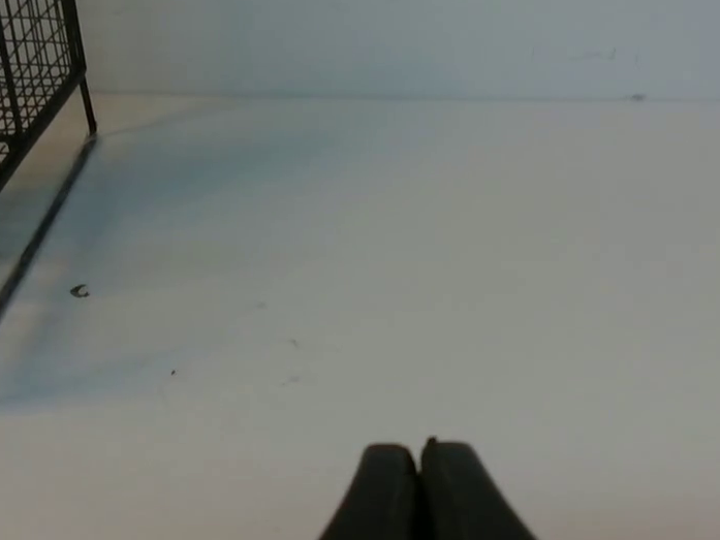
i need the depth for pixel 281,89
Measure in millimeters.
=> ~615 millimeters.
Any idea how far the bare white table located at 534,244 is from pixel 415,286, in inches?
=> ~3 inches.
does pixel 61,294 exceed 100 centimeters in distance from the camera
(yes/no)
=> No.
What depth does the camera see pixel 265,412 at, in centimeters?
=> ~36 centimeters.
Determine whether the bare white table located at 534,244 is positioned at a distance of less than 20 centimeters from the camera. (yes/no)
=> No.
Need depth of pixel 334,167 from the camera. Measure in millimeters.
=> ~529 millimeters.
